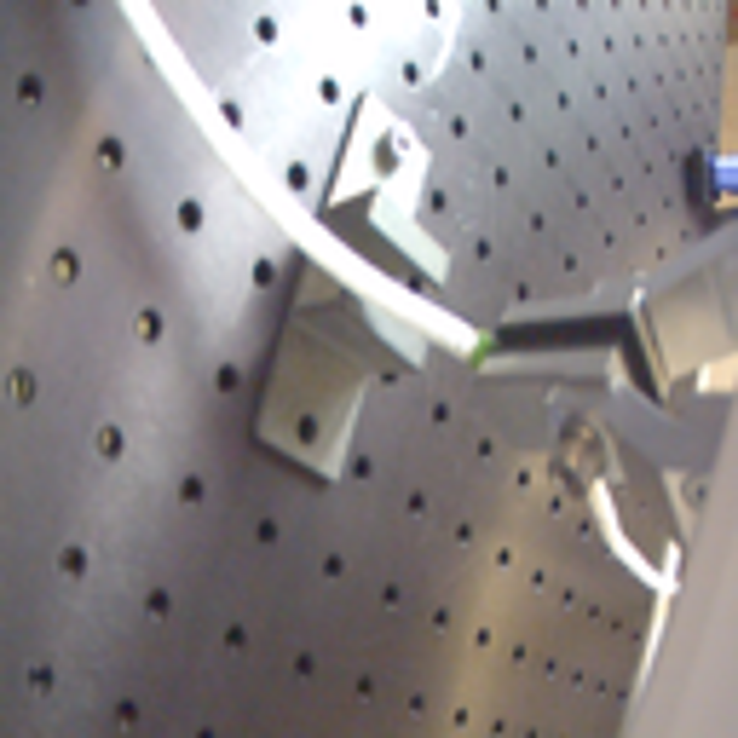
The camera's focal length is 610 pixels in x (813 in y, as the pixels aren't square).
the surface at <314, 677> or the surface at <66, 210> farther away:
surface at <314, 677>
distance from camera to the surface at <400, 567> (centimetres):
19.7
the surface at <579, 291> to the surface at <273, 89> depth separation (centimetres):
8.7
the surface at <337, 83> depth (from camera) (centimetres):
17.8
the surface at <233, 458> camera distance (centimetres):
16.1
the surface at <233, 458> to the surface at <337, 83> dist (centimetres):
9.0
